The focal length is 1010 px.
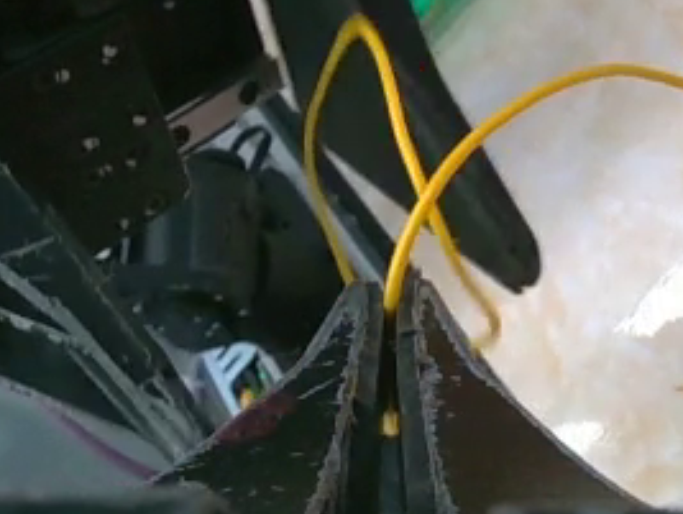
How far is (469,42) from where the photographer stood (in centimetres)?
57.6

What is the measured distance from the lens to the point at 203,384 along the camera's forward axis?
2.111ft

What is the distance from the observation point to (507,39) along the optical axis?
55.7 cm

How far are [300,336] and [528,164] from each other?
15.7 centimetres

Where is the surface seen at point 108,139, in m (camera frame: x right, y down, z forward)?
(-0.048, -0.025, 0.211)

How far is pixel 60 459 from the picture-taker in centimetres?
70.7

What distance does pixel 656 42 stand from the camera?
493mm

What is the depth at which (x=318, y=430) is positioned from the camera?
9.0 cm

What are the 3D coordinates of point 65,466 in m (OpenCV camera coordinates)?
(-0.183, 0.139, 0.701)

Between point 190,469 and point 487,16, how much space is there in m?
0.52

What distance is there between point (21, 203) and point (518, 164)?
396 mm

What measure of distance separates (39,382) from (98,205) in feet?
0.13

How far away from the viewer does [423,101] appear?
0.19 metres

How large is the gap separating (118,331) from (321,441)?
0.276 ft

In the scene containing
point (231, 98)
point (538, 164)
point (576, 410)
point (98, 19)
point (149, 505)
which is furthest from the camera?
point (538, 164)

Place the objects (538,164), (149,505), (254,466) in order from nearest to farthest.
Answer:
(149,505) < (254,466) < (538,164)

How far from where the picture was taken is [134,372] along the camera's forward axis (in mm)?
165

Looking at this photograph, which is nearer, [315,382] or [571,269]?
[315,382]

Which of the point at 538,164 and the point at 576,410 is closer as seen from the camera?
the point at 576,410

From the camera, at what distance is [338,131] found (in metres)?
0.22

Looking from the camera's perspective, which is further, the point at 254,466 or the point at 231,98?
the point at 231,98

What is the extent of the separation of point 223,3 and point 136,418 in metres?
0.09

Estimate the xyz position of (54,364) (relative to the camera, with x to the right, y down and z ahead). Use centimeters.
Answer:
(-5.4, 2.0, 19.6)
